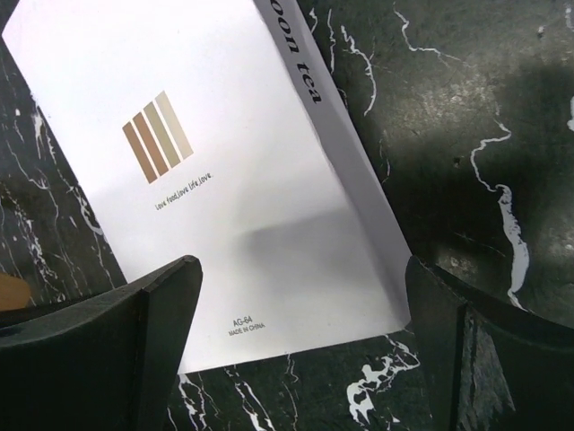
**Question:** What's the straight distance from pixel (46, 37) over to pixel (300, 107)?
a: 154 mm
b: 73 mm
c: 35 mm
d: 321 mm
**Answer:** a

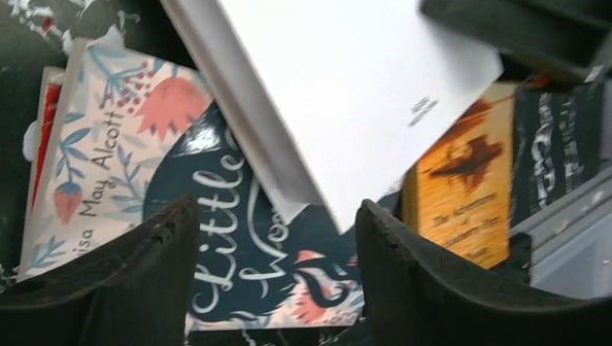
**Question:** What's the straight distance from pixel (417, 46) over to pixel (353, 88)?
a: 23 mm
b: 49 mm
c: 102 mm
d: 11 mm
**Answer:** b

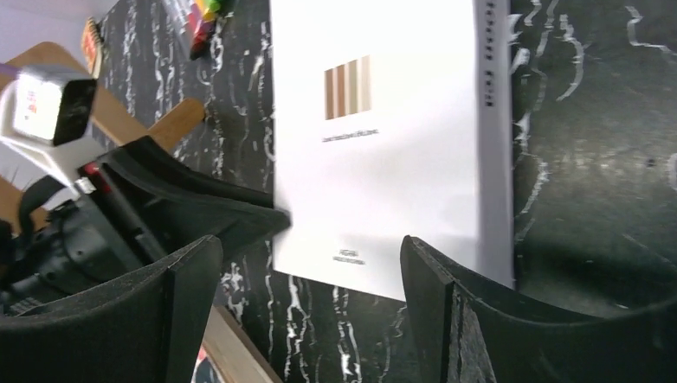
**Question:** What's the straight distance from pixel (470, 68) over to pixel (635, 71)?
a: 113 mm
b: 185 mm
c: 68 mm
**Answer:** c

